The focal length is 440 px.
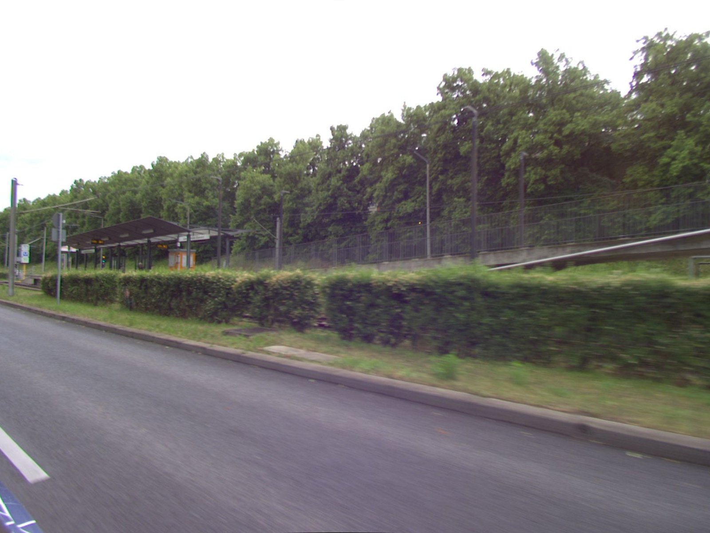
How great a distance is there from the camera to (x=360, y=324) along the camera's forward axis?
8060mm

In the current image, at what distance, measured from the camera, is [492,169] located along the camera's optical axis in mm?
37351

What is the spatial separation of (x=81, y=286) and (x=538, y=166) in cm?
3096

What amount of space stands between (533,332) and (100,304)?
1632 centimetres

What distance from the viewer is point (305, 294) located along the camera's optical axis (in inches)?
373

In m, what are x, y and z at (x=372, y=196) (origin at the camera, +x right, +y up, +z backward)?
(1.98, 7.53, -48.86)

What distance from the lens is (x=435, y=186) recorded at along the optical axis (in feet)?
131

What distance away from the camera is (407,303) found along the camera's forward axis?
770 centimetres

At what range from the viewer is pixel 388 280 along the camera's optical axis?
7.73 meters

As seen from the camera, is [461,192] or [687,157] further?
[461,192]

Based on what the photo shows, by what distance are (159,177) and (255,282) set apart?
7489cm

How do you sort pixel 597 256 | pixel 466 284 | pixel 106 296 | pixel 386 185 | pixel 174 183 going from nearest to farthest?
pixel 466 284
pixel 597 256
pixel 106 296
pixel 386 185
pixel 174 183

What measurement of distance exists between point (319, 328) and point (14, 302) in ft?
51.9

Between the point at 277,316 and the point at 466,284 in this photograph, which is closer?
the point at 466,284

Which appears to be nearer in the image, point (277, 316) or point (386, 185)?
point (277, 316)

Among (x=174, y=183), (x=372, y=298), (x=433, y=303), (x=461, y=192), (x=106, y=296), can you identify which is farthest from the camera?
(x=174, y=183)

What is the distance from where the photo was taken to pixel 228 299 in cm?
1126

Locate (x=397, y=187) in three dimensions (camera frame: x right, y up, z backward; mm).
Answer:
(4033, 7328, -42153)

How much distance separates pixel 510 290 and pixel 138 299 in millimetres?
12650

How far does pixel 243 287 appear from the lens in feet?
35.3

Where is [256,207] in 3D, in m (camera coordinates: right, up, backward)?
(-12.60, 7.35, -56.19)

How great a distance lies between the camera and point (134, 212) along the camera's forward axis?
76782 mm

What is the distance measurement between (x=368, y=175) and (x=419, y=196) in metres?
6.22
